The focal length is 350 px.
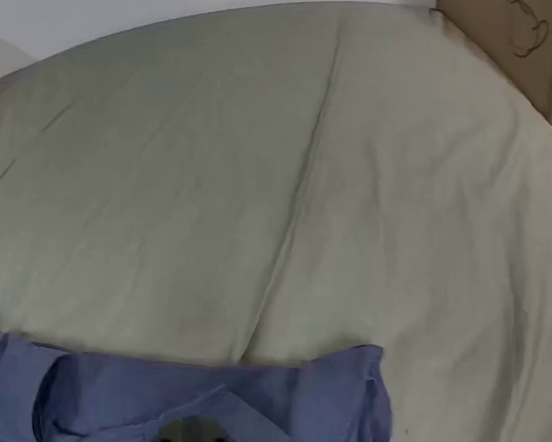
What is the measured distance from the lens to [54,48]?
91.4 cm

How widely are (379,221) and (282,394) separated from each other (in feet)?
0.611

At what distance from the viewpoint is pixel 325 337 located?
0.841ft

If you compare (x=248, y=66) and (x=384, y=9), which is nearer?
(x=248, y=66)

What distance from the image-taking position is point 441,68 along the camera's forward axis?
559mm

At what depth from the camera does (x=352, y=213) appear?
337mm

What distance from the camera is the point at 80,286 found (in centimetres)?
29.6

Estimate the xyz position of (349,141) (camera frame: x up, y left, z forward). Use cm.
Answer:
(9.5, -9.0, 41.4)

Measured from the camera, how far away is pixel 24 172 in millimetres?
449

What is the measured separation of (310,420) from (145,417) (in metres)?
0.118

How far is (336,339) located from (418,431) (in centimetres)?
9.3

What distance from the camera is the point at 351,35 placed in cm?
66.3

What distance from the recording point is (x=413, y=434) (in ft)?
0.669

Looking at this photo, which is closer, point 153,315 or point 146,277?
point 153,315

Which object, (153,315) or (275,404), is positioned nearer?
(275,404)

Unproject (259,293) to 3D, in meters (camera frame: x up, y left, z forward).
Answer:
(-0.059, 0.013, 0.284)

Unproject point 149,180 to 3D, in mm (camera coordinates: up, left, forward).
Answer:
(51, 147, 393)

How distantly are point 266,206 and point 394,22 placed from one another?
2.191 feet

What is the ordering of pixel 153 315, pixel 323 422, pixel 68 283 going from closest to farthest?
1. pixel 323 422
2. pixel 153 315
3. pixel 68 283

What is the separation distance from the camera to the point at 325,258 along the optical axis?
304 mm

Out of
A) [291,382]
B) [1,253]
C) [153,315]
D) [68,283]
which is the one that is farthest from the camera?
[1,253]

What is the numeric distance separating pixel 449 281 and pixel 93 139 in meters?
0.500

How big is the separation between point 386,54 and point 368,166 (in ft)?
1.115
